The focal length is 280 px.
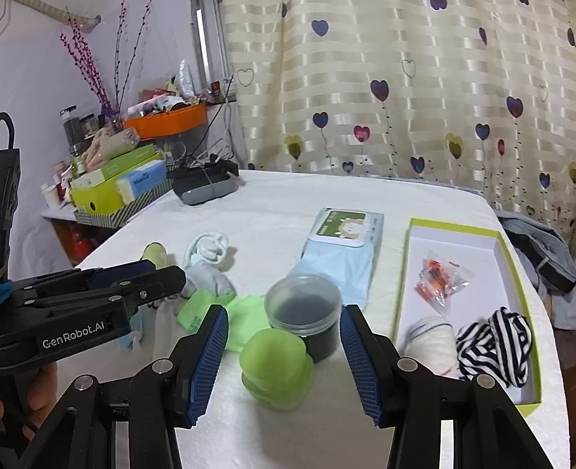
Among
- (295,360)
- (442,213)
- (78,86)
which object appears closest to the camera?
(295,360)

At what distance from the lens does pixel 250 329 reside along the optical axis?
27.9 cm

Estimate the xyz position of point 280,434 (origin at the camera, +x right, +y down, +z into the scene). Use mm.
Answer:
(-5, 164, 186)

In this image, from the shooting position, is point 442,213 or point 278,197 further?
point 278,197

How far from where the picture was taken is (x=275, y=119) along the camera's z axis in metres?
0.749

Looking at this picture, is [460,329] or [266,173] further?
[266,173]

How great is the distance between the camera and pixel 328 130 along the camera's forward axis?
0.738m

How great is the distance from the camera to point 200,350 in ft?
0.274

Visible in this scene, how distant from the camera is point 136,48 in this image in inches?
31.30

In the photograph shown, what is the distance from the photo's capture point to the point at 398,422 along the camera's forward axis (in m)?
0.060

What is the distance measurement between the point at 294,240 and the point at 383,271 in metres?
0.148

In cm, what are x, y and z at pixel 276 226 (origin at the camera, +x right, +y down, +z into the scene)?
(-1.9, -1.4, 47.2)

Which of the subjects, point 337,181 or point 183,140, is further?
point 183,140

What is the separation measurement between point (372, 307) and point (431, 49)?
684mm

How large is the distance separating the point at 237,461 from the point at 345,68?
0.829m

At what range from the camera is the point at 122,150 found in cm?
70.1

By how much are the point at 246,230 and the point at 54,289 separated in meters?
0.347

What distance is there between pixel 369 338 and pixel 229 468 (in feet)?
0.591

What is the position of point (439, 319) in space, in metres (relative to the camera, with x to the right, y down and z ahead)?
(0.135, 0.074, 0.213)

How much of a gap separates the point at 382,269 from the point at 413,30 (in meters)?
0.625

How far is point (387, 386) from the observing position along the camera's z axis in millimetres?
69

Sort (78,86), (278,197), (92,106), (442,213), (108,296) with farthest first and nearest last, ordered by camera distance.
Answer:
(92,106) > (78,86) > (278,197) > (442,213) > (108,296)

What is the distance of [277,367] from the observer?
0.187 meters
